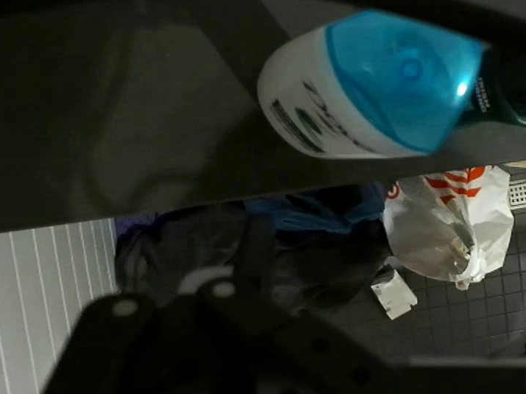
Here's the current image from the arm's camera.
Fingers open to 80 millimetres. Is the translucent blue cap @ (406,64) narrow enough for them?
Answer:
yes
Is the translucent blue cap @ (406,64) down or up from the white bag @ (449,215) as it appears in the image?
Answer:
up
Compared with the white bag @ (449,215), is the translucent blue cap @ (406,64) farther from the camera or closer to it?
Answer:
closer
